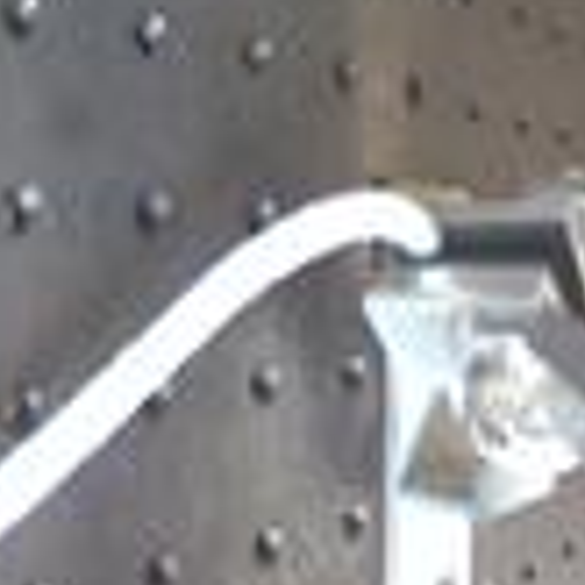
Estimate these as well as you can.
> In this image, which is closer: point [310, 174] or point [139, 288]?
point [139, 288]
> Estimate the distance that separates point [139, 288] and point [253, 381]. [millimeters] No need to be exact. Just the number.
29
> For this image, determine the depth of point [367, 67]. [millimeters] No need to be exact. Just the number.
166
